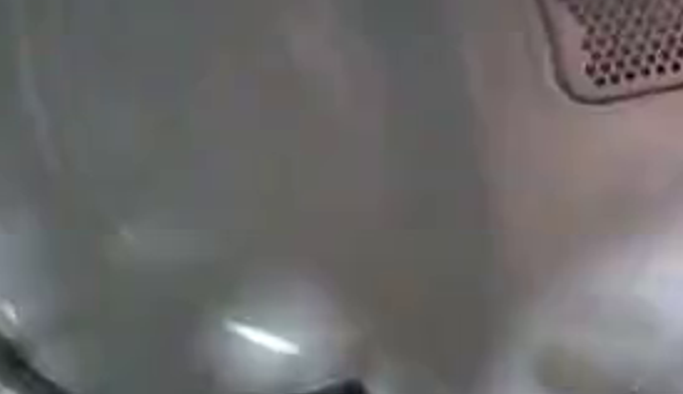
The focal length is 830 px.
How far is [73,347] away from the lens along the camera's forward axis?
54.3 centimetres

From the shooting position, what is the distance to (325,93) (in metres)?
0.509

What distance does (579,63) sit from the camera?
486 mm

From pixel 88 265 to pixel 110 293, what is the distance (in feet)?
0.071

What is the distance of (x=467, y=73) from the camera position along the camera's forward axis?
0.498m

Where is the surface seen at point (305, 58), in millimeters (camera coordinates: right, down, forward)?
(-20, -83, 503)

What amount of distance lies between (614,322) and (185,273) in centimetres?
27.7

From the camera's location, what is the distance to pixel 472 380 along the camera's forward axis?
1.811 ft

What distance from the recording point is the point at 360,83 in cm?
50.6

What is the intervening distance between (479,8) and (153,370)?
0.303 meters

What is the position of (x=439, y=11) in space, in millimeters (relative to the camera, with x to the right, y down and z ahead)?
(59, -111, 486)

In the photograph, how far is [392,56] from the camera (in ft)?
1.635

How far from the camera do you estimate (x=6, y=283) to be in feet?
1.740

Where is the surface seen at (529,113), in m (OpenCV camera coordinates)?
(0.117, -0.052, 0.499)

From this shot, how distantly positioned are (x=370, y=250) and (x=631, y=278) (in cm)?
17.1

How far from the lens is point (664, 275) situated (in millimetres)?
513

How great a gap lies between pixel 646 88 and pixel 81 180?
346 millimetres

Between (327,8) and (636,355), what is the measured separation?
0.300 m
